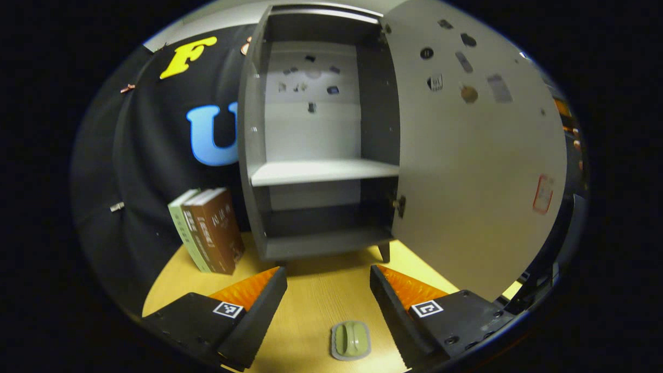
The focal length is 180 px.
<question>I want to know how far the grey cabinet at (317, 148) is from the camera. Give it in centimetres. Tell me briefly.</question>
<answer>Roughly 62.7 cm.</answer>
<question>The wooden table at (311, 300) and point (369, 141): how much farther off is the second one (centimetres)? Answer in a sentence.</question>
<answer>It's 23.7 cm deeper.</answer>
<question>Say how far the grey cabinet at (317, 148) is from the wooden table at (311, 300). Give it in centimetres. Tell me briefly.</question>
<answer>Looks like 56.2 cm.</answer>
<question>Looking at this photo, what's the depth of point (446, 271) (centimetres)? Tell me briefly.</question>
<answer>Roughly 24.7 cm from the viewpoint.</answer>
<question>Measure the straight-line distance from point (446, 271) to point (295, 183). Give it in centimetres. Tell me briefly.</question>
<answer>Roughly 56.1 cm.</answer>
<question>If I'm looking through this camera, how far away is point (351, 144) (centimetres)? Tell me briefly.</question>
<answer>Close to 65.6 cm.</answer>
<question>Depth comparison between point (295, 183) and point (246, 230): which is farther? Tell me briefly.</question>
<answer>Point (246, 230).</answer>
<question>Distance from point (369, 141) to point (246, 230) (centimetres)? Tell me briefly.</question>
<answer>Around 70.2 cm, point to point.</answer>
